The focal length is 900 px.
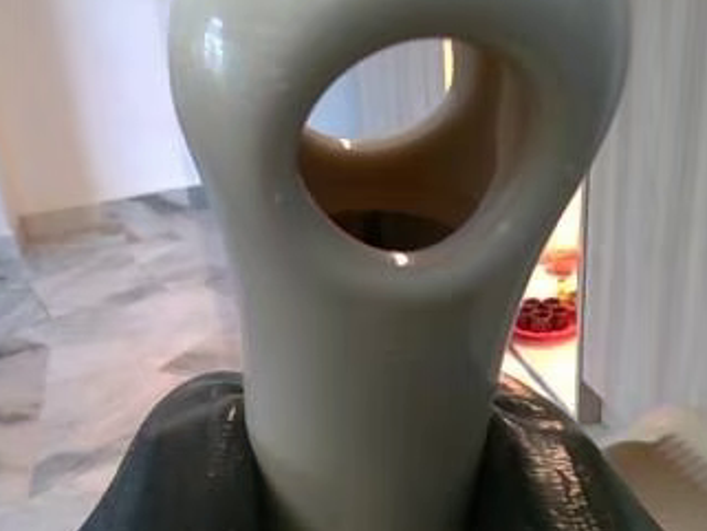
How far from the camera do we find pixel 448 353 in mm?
66

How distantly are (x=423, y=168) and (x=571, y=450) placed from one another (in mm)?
29

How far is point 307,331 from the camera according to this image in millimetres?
65

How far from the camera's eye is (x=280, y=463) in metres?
0.074

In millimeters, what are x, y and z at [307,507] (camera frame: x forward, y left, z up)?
(75, 4, -21)

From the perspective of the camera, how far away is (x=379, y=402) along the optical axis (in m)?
0.067

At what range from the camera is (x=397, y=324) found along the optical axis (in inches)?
2.47

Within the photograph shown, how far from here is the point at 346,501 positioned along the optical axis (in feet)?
0.242

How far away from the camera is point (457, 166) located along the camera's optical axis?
69mm

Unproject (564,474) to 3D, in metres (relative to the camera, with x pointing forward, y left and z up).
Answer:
(0.076, -0.018, -0.018)

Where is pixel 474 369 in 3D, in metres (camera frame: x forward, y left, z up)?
(0.069, -0.009, -0.008)

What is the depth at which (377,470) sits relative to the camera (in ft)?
0.233

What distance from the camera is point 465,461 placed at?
0.242ft
